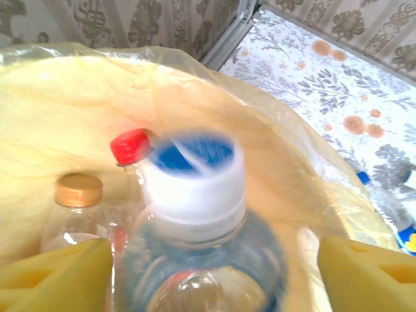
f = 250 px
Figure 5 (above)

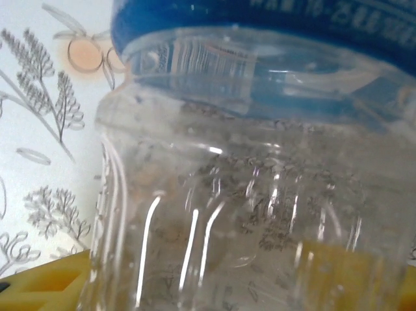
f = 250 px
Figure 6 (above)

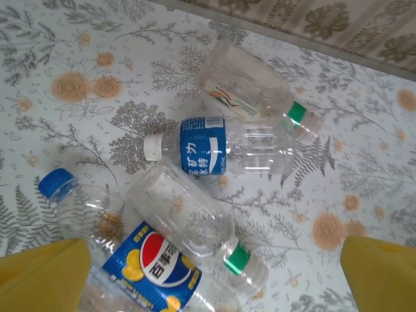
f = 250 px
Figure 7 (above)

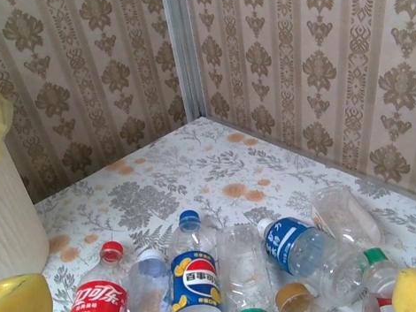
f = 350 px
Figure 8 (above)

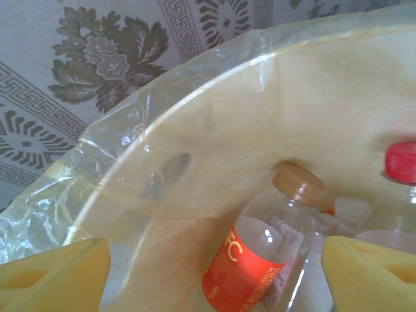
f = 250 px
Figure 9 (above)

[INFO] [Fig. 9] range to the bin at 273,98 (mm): 124
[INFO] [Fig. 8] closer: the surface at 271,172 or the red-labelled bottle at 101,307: red-labelled bottle at 101,307
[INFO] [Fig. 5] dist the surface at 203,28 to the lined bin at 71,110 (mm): 396
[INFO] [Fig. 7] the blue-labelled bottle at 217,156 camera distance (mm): 257
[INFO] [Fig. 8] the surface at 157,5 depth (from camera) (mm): 768
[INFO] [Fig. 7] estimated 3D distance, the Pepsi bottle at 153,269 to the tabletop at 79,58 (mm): 263
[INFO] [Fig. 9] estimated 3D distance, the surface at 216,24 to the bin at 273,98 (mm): 62
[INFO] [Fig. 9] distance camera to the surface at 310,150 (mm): 176
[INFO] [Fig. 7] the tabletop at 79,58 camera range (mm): 311
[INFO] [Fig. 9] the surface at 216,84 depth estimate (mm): 105
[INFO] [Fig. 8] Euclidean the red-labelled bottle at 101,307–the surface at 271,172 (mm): 369
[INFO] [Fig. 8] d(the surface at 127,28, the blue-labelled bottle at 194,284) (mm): 570
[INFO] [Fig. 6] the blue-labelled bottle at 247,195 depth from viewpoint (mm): 97
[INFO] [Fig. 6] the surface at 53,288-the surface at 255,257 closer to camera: surface at 53,288
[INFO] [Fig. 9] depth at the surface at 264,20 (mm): 166
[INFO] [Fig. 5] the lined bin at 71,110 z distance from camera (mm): 160
